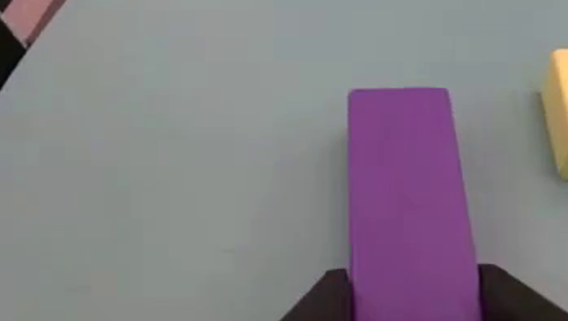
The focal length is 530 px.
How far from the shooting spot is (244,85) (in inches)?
5.60

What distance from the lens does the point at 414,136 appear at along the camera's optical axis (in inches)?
4.44

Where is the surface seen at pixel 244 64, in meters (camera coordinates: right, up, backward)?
(-0.010, 0.026, -0.147)

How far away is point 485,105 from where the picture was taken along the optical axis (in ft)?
0.422

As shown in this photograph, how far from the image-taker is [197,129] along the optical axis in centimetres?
13.5

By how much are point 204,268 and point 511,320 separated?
0.063m

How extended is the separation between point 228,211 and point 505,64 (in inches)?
3.20

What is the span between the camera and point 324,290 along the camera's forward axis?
0.091 m

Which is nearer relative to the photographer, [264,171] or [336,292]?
[336,292]

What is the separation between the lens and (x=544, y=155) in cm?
11.8

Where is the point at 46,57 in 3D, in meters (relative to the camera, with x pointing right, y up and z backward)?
(-0.066, 0.028, -0.159)

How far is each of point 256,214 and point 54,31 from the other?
0.308ft

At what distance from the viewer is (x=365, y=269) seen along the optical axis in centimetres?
9.5

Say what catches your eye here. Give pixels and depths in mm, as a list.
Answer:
- purple bar (417, 255): 96 mm

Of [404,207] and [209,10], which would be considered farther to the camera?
[209,10]

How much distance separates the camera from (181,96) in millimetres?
143

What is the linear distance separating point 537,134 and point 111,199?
0.102m
